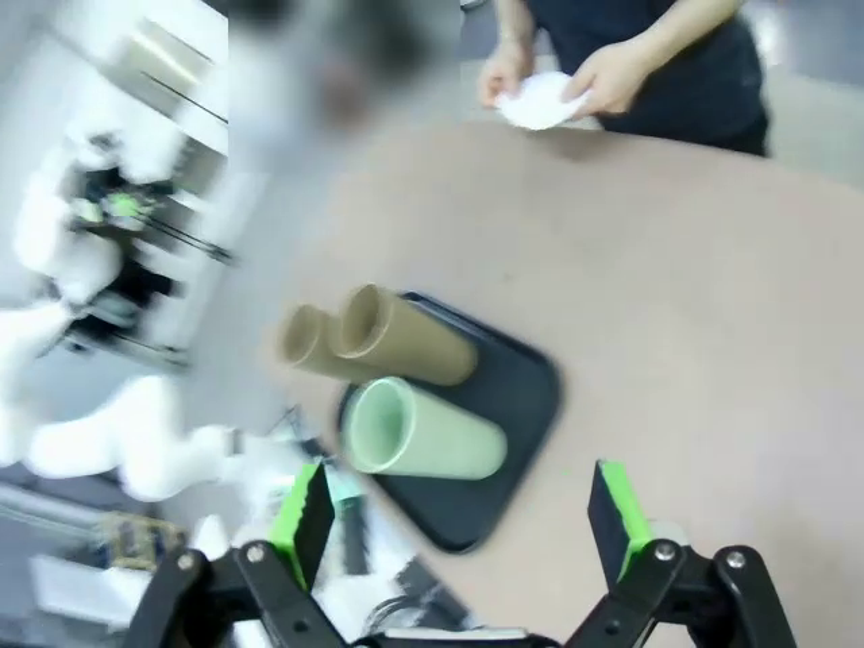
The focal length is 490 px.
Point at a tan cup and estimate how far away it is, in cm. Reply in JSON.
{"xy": [385, 334], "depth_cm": 48.4}
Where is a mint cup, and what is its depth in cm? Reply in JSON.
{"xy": [419, 421], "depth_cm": 41.9}
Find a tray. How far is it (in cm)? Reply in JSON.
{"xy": [510, 390], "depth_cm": 54.8}
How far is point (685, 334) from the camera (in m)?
0.432
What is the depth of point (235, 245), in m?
4.029
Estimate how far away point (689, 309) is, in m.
0.436
